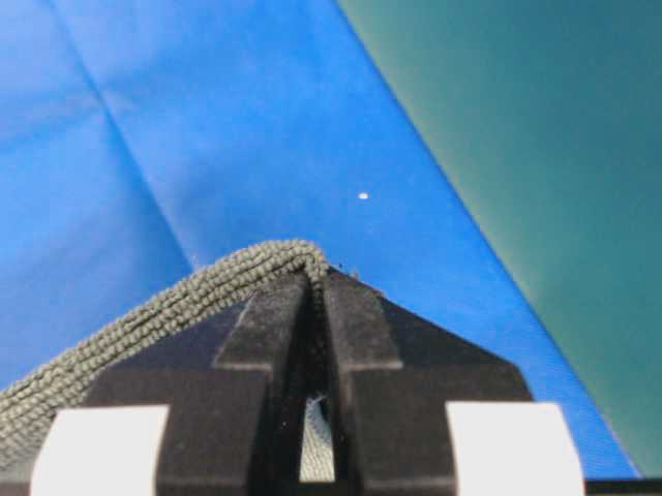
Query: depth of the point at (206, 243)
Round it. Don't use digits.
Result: thirty-one centimetres
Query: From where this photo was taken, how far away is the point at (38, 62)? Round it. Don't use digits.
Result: thirty-four centimetres
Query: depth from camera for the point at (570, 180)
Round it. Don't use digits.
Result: twenty-six centimetres
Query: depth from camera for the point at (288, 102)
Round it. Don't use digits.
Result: thirty-four centimetres
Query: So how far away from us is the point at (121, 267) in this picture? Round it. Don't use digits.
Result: thirty-one centimetres
